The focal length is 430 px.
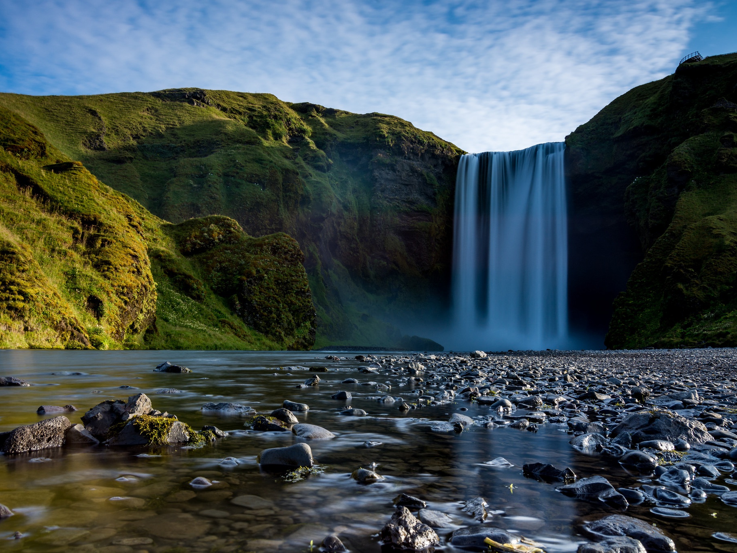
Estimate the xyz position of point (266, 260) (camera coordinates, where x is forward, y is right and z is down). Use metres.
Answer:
(55.52, -13.36, -2.06)

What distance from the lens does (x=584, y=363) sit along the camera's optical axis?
2238 centimetres

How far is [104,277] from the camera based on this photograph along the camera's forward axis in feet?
109

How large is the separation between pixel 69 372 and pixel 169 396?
237 inches

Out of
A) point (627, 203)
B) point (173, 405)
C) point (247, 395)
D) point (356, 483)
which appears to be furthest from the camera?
point (627, 203)

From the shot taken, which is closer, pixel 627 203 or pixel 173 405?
pixel 173 405

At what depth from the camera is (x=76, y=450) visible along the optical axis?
4.16 metres

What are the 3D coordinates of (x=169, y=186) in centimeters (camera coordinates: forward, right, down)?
(7150, -3353, -1515)

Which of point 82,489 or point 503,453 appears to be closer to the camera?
point 82,489

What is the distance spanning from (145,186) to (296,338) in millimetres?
41347

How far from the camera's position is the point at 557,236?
71287 mm

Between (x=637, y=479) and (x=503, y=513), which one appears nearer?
(x=503, y=513)

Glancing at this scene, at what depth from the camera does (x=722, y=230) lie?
4280 centimetres

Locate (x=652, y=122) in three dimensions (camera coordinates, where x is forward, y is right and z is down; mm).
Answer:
(61044, 39684, -21516)

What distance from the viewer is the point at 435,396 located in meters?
9.21

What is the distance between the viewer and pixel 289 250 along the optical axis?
5855 cm

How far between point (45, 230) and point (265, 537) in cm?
3649

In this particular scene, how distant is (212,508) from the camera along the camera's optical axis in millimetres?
2866

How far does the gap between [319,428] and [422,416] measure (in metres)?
2.19

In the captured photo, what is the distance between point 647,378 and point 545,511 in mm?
12079

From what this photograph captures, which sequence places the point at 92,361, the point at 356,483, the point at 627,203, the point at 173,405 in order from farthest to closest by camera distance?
1. the point at 627,203
2. the point at 92,361
3. the point at 173,405
4. the point at 356,483

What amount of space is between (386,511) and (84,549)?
5.87 feet

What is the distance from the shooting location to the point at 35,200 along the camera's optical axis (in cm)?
3227
